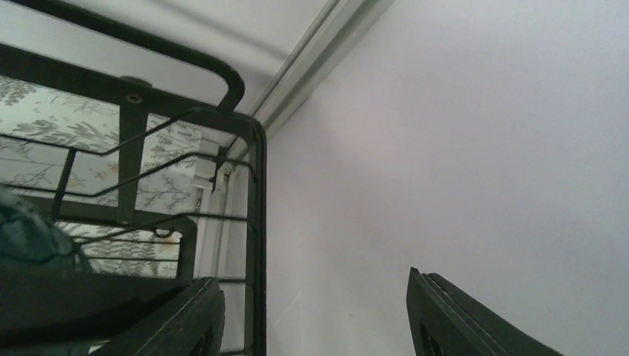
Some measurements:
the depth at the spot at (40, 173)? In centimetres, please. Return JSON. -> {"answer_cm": 30}
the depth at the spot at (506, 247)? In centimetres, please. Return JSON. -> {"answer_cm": 12}
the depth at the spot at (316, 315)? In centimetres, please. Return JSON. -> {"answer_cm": 22}
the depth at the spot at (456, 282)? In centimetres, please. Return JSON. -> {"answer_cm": 14}
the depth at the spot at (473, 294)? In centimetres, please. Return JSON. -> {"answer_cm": 13}
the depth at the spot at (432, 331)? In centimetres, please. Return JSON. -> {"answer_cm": 8}
